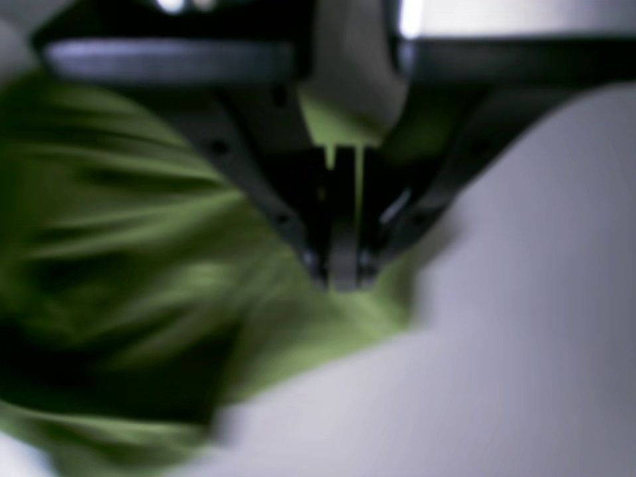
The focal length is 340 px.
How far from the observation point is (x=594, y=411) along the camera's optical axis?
0.749 feet

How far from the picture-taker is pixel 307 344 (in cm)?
20.7

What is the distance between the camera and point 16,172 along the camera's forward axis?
0.185 meters

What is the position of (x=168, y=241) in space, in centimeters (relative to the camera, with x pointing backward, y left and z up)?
(-19.6, 8.1, -0.2)

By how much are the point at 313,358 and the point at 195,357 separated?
0.066m

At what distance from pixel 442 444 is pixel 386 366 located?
0.215ft

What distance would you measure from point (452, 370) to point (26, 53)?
29.1 centimetres

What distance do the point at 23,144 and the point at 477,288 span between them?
0.257 metres

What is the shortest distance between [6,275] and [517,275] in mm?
285

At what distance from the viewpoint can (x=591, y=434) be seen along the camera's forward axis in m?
0.230

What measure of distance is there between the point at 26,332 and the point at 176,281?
7.6 centimetres

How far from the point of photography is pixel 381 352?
0.711 ft

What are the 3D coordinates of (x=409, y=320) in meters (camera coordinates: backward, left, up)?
(-0.214, -0.058, -0.054)

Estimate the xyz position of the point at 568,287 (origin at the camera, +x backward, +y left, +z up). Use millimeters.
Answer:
(-217, -164, -32)

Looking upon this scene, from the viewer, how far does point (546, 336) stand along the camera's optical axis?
8.68 inches

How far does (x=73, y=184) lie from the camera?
18.8 centimetres

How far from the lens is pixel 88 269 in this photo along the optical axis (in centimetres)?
19.6

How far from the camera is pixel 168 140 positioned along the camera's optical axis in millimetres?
182
